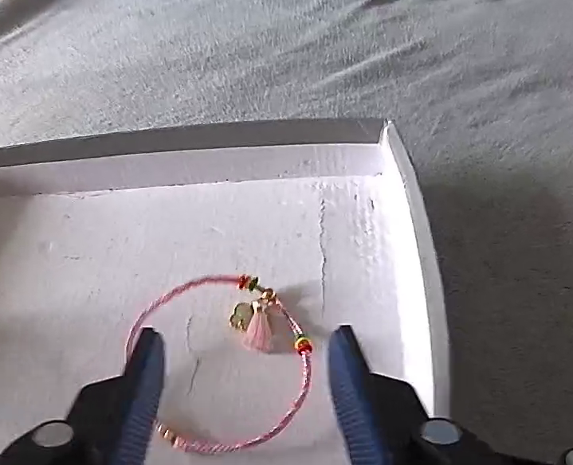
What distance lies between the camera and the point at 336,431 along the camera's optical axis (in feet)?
0.528

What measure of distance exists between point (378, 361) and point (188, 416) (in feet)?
0.241

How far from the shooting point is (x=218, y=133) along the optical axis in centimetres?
24.8

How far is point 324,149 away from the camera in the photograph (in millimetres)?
247

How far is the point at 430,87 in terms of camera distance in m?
0.342

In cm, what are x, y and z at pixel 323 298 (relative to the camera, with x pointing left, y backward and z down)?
(-1.5, -20.4, 2.8)

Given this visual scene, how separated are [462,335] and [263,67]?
277 mm

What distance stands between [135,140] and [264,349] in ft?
0.451

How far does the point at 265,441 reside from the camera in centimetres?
16.0

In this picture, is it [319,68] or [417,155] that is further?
[319,68]

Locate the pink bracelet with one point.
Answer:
(233, 369)

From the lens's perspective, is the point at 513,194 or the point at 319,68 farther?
the point at 319,68

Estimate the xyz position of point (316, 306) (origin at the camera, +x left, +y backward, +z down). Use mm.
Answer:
(-13, -201, 31)

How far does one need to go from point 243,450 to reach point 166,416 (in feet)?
0.107

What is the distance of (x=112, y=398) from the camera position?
0.087m

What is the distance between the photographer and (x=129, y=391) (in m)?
0.089

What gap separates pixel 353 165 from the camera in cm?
25.0

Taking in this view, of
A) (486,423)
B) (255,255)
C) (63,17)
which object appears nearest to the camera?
(486,423)
